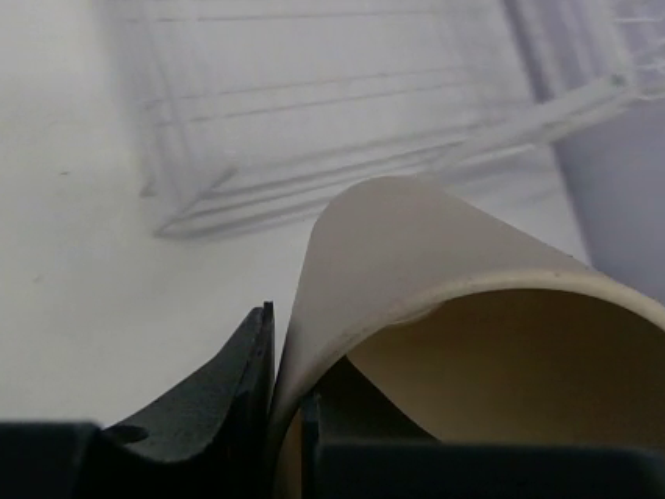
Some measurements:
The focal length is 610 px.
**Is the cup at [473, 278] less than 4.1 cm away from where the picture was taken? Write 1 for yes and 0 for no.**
0

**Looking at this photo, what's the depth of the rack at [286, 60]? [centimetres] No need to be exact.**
Estimated at 55 cm.

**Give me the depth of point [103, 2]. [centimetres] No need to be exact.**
Point [103, 2] sits about 46 cm away.

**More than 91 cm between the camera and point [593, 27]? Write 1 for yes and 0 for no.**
0

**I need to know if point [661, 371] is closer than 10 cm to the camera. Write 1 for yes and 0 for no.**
0

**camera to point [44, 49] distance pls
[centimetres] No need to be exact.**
Close to 42 cm.

